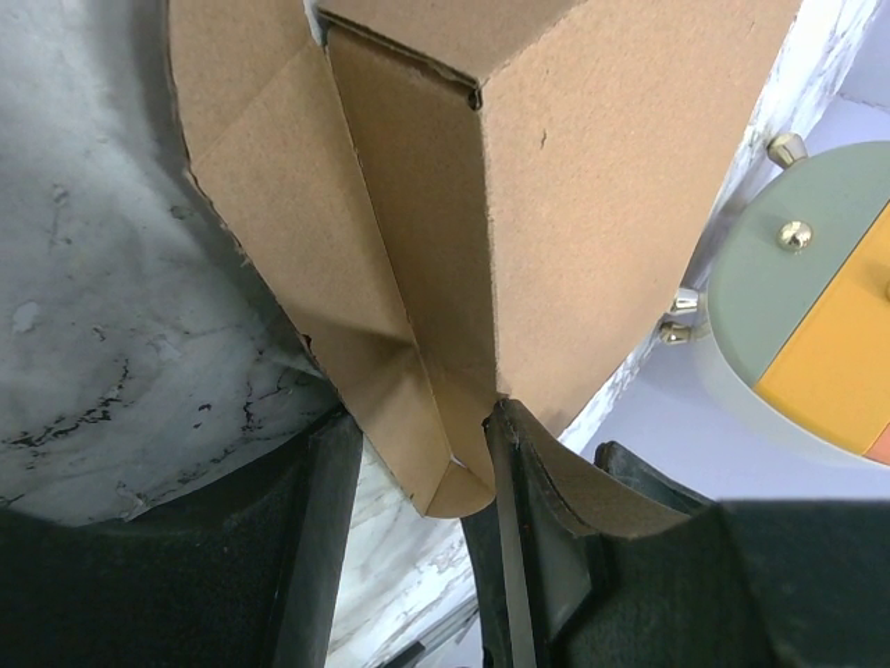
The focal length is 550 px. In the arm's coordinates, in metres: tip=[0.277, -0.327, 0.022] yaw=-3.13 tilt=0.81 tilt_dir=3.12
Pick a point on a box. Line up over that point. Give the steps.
Box: pixel (545, 145)
Where the gripper would land: (399, 388)
Offset right in the picture ≈ 0.013 m
Offset up in the picture ≈ 0.081 m
Picture right, in the arm's axes = (cos(yaw), sin(yaw)) = (cos(-3.13), sin(-3.13)) = (-1.000, -0.012)
Picture up, in the arm's axes = (-sin(yaw), cos(yaw)) = (0.012, -1.000)
Move = offset right * picture right + offset up * picture up = 0.013 * (-1.000, -0.012) + 0.081 * (0.012, -1.000) = (-0.012, -0.081) m
New position = tip + move = (0.277, -0.327) + (-0.012, -0.081) = (0.265, -0.408) m
Length of the move = sqrt((-0.012)^2 + (-0.081)^2) = 0.082 m
Lined up before the move (within 0.02 m)? 0.082 >= 0.02, so no
